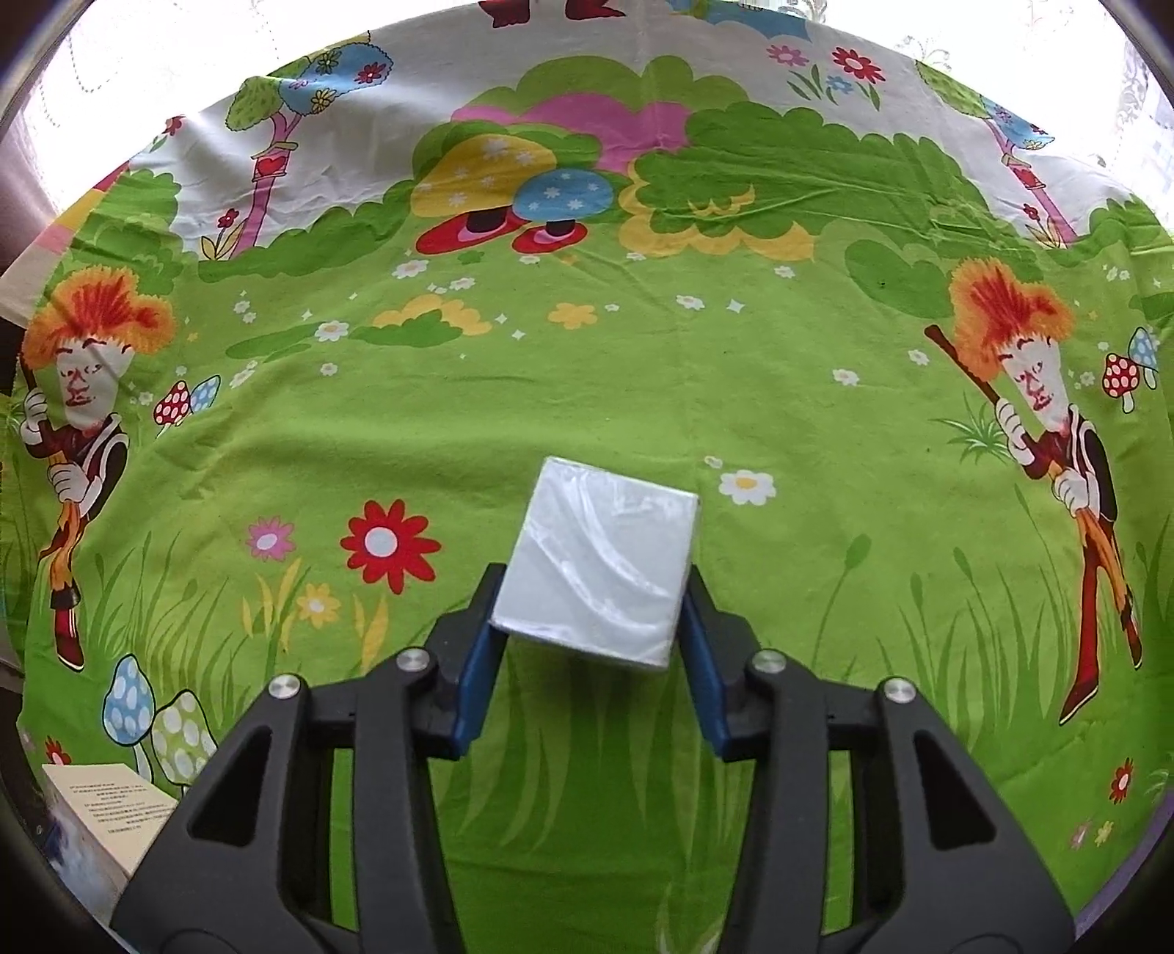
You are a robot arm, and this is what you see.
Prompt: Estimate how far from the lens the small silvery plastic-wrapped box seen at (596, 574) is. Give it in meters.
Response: 0.097 m

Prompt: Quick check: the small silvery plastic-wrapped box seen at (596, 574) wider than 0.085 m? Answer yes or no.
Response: no

